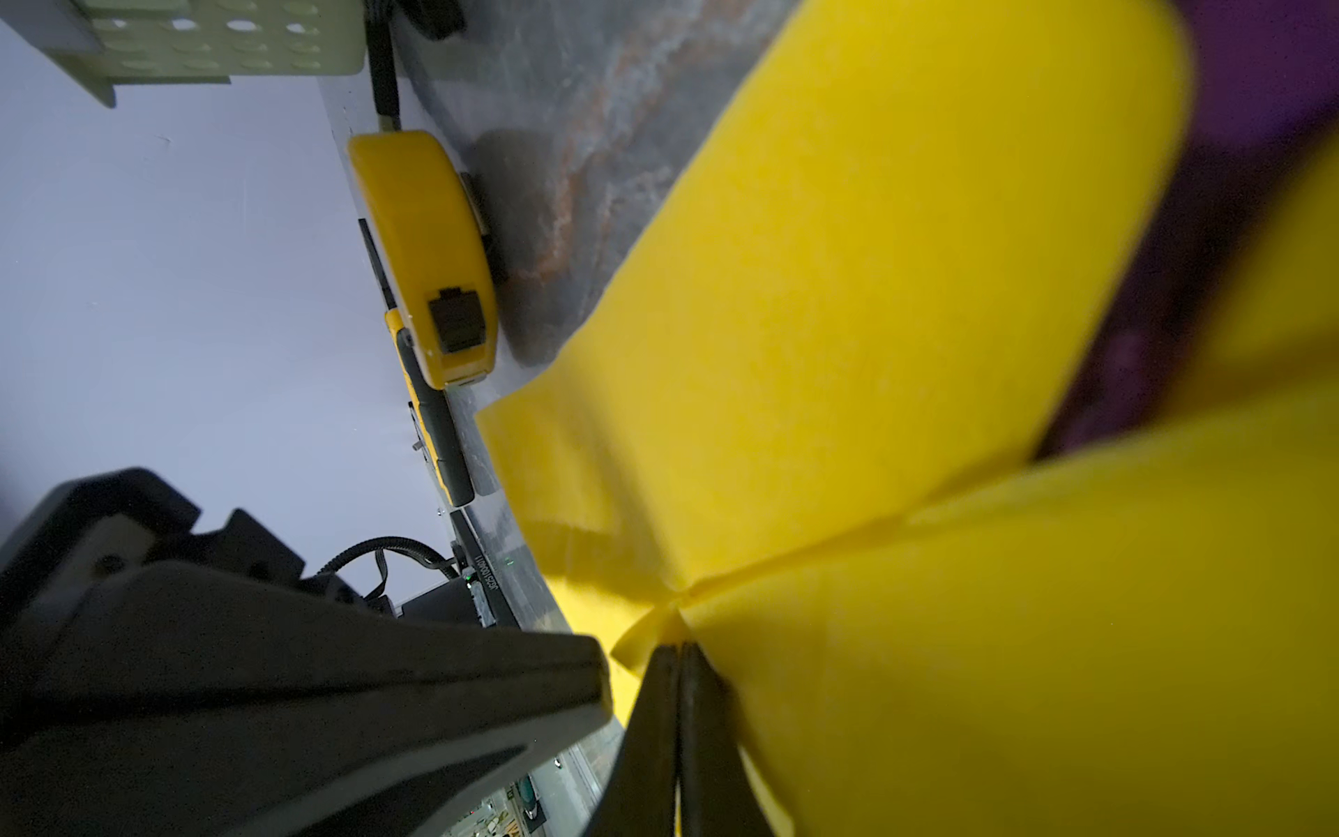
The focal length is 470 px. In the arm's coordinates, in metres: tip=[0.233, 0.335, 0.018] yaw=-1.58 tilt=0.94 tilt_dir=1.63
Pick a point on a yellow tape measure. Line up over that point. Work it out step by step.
Yellow tape measure: at (427, 252)
Going straight down, the gripper lands at: (671, 670)
Offset right in the image: about -0.079 m
Offset up in the image: about 0.065 m
Image right, in the arm's axes = (cos(yaw), sin(yaw)) = (cos(-1.58), sin(-1.58)) = (-0.009, -1.000)
Image up, in the arm's axes = (-sin(yaw), cos(yaw)) = (1.000, -0.009)
Move = offset right * image right + offset up * image up = -0.079 * (-0.009, -1.000) + 0.065 * (1.000, -0.009) = (0.066, 0.078) m
Target = tip + move = (0.233, 0.335) + (0.066, 0.078) = (0.299, 0.413) m
Length of the move = sqrt(0.066^2 + 0.078^2) = 0.102 m
Lined up to begin with (within 0.02 m)? 0.102 >= 0.02, so no
